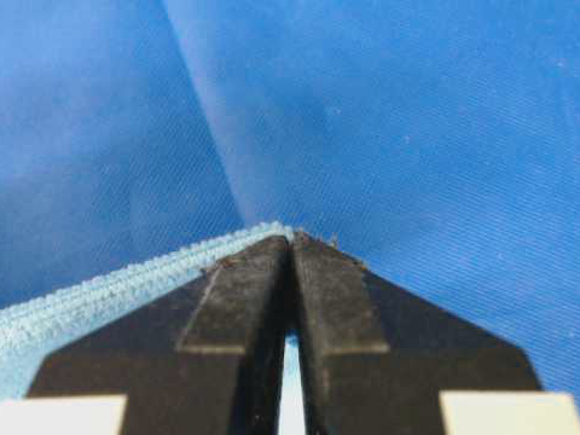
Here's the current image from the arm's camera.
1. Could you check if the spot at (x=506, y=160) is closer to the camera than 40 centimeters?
yes
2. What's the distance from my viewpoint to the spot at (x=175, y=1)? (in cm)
~26.1 centimeters
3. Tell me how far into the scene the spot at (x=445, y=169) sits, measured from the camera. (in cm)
~25.7 centimeters
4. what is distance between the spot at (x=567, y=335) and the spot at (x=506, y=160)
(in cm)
~6.0 centimeters
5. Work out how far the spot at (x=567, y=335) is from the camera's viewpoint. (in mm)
~247 millimeters
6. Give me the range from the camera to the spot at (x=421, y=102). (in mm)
~262 millimeters
